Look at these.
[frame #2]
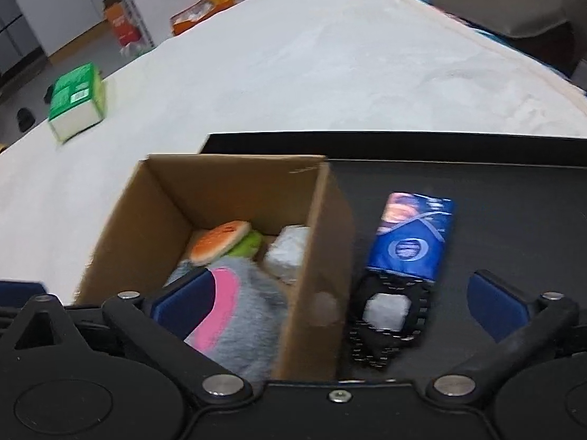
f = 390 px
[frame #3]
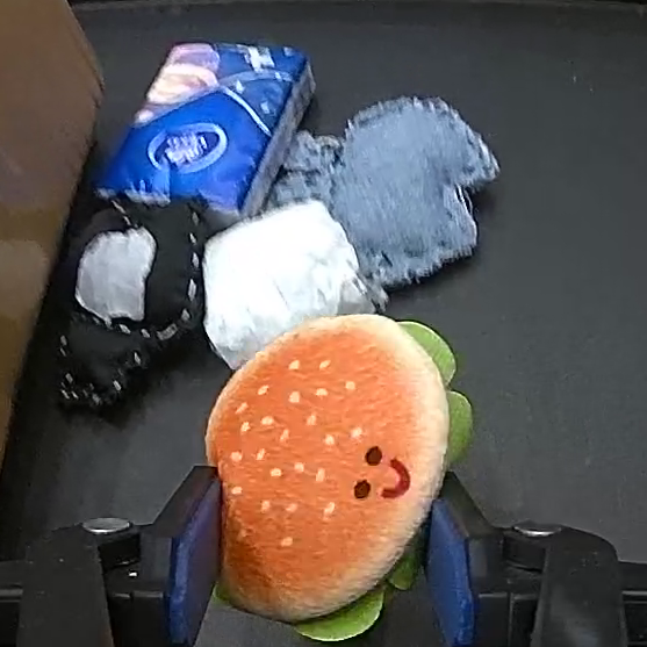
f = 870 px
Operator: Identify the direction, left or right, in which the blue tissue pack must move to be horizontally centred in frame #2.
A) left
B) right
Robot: A
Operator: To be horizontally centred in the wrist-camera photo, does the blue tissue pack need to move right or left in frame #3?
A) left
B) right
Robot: B
